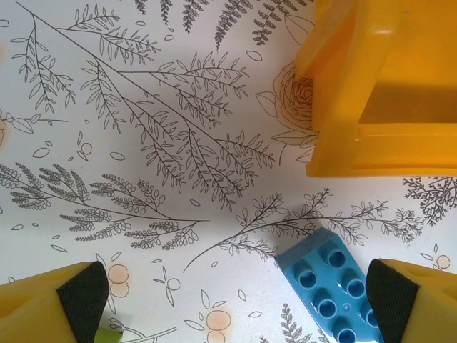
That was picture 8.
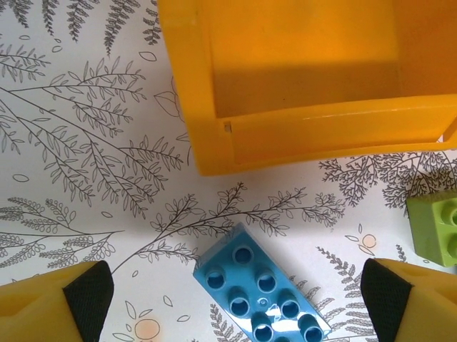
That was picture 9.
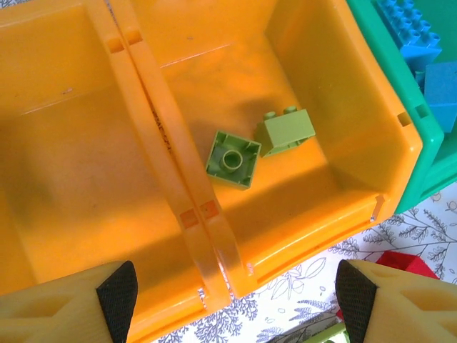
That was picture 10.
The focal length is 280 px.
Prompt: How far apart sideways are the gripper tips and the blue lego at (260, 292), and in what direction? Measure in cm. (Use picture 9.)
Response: right by 1.1

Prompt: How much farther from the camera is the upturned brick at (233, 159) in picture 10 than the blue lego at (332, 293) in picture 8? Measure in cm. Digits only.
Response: 5.6

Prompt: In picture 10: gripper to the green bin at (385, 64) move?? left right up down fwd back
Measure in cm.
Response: right by 8.2, then up by 5.9, then forward by 9.0

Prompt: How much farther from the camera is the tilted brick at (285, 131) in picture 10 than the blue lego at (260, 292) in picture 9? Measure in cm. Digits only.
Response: 5.7

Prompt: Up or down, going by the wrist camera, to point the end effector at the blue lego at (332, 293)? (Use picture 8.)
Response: down

